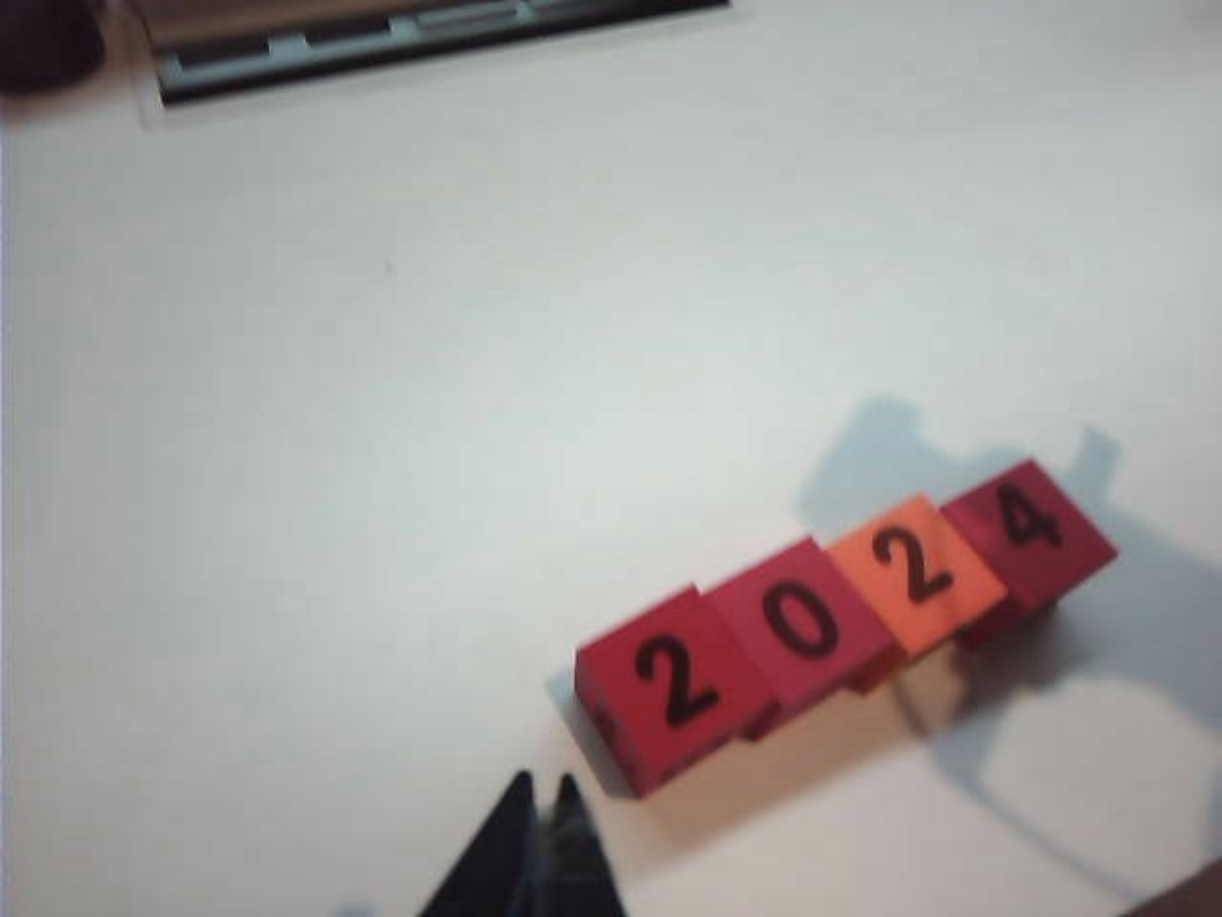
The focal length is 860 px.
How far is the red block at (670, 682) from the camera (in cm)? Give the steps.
Real span ≈ 5.9 cm
Opposite edges: (600, 729), (734, 642)
Span in the image = sqrt((734 - 600)^2 + (729 - 642)^2) = 160 px
Depth = focal length * real span / span in the image = 860 * 5.9 / 160 = 31.7 cm
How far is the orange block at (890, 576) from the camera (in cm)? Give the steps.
Real span ≈ 5.0 cm
Opposite edges: (859, 530), (935, 645)
Span in the image = sqrt((935 - 859)^2 + (645 - 530)^2) = 138 px
Depth = focal length * real span / span in the image = 860 * 5.0 / 138 = 31.2 cm
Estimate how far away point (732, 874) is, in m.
0.312
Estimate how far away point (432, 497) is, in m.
0.385
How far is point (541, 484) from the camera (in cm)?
39.3
